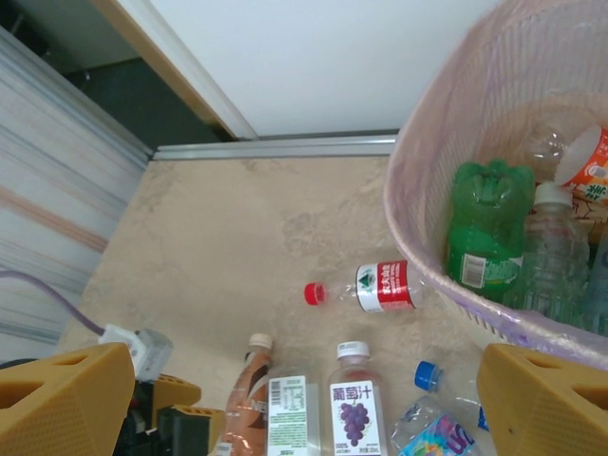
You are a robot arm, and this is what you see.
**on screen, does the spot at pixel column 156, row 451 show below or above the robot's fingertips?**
below

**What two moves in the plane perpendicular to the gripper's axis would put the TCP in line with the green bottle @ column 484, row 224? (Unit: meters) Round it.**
0.14 m right / 0.06 m down

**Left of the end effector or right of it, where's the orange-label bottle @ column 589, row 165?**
right

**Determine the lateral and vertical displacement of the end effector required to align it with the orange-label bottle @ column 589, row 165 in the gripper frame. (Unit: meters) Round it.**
0.23 m right / 0.02 m down

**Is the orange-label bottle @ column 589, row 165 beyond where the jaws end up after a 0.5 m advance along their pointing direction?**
no

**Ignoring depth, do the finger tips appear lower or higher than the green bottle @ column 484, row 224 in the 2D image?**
lower

